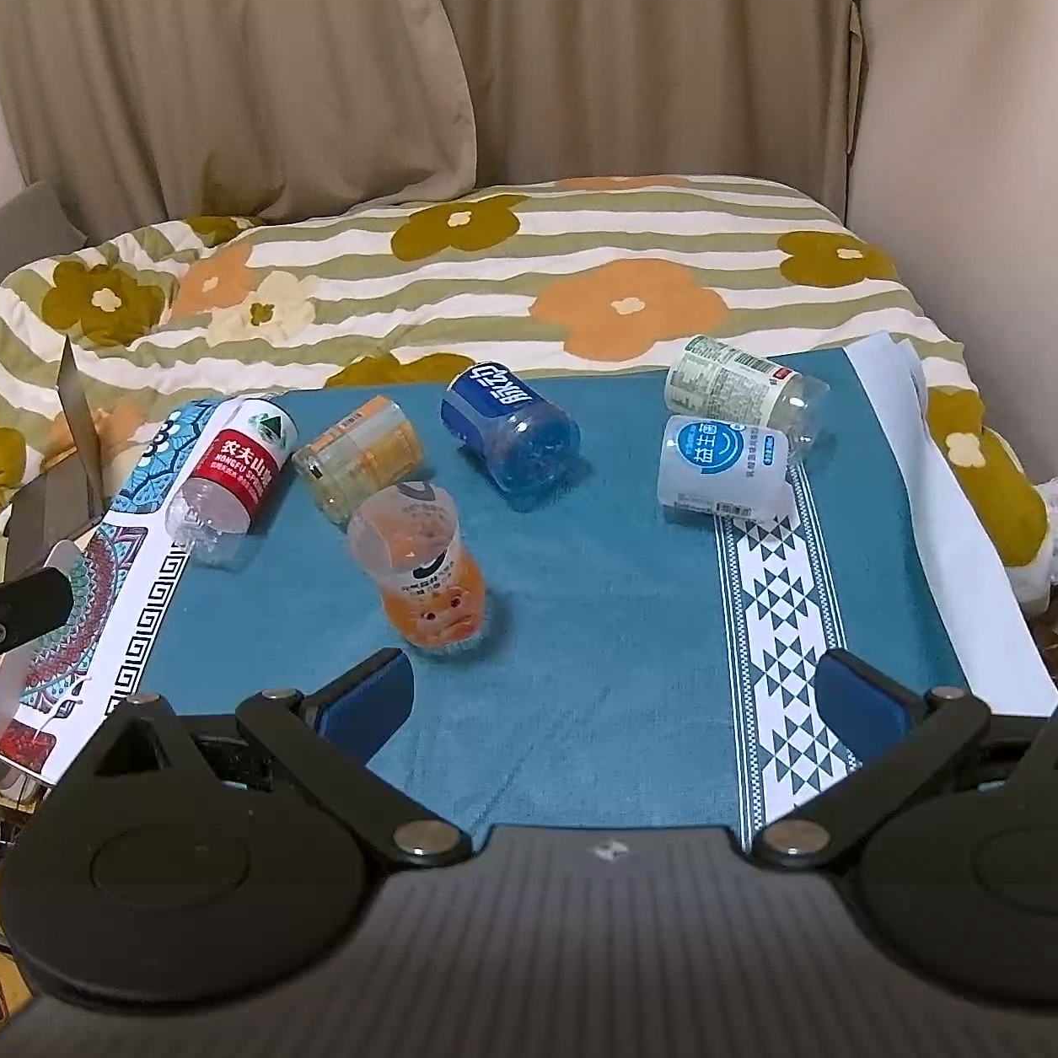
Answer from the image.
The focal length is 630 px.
[request] What's the actual width across the blue logo at <709, 445>?
[reply] ~3.8cm
[request] Which is at less depth: the flowered quilt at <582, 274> or the blue logo at <709, 445>?
[reply] the blue logo
